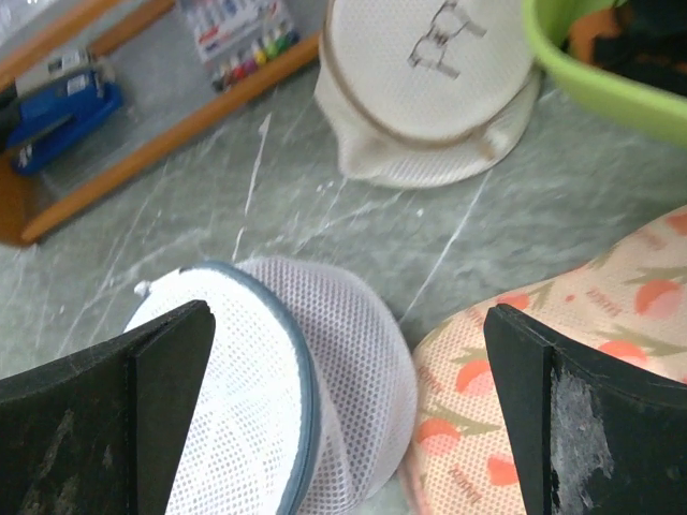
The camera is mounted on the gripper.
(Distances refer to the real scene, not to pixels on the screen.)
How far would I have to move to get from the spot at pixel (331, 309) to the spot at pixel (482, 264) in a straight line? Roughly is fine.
12 centimeters
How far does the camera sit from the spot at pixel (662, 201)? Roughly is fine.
30 centimeters
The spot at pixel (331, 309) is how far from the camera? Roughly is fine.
29 centimeters
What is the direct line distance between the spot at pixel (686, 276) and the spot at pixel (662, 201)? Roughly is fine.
6 centimeters
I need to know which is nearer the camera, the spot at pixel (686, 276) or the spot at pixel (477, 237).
The spot at pixel (686, 276)
